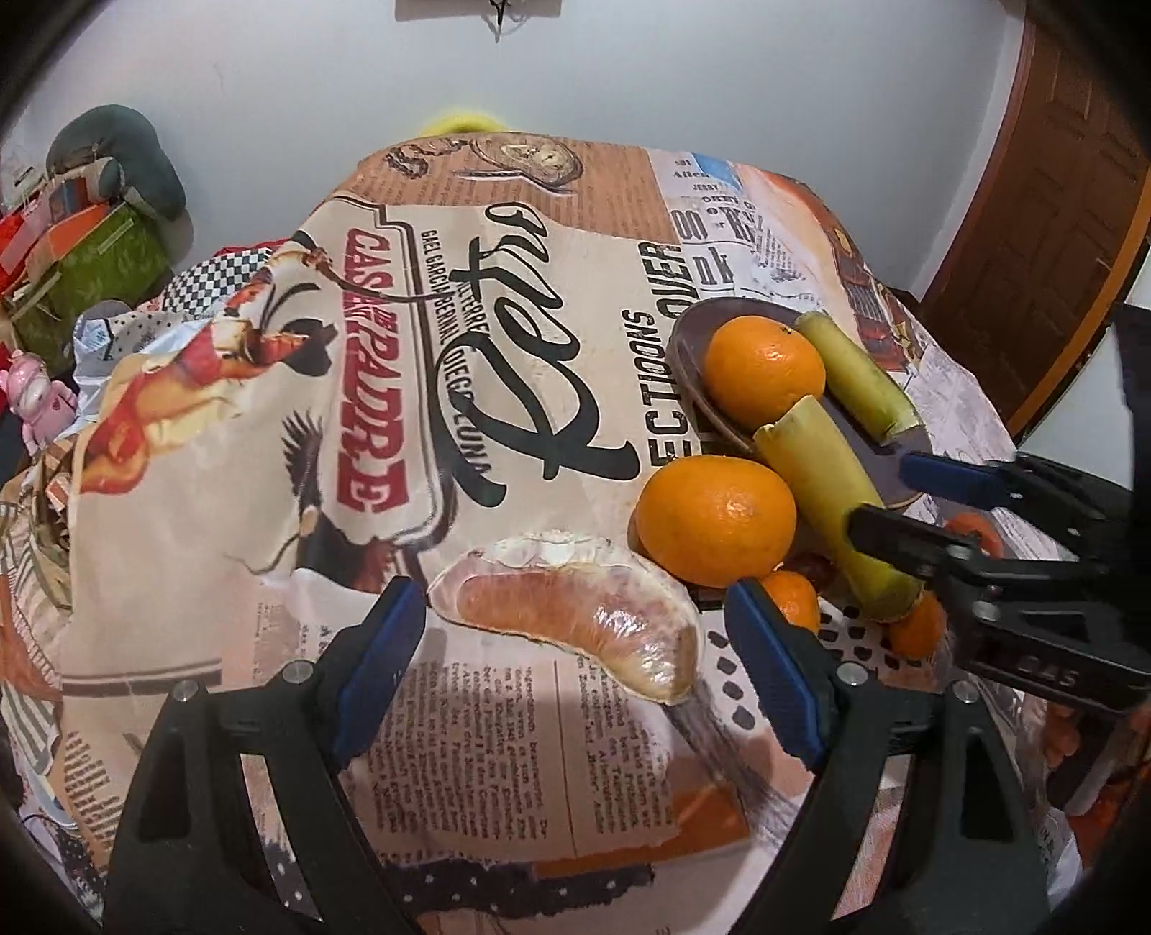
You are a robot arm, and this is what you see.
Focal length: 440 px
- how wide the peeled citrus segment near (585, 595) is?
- ~44 millimetres
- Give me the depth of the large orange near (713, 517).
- ~147 millimetres
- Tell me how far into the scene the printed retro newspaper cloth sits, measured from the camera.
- ~181 millimetres
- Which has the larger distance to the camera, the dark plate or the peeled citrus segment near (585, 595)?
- the dark plate
